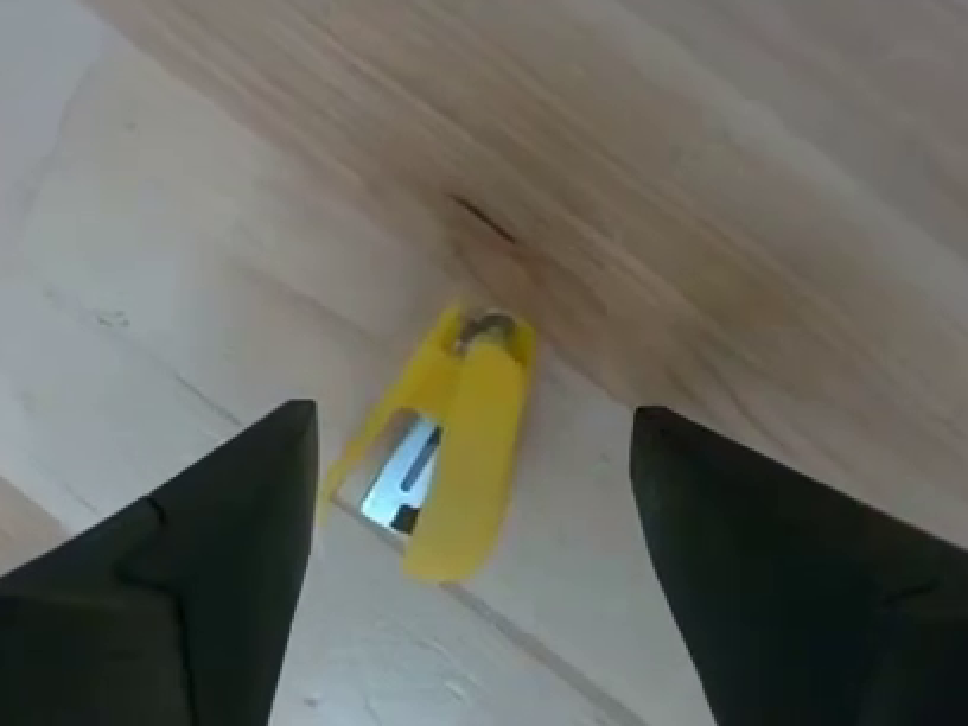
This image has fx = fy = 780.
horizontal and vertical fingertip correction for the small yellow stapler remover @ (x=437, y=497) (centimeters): left 0.6, down 1.0
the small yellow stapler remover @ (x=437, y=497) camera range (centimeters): 11.3
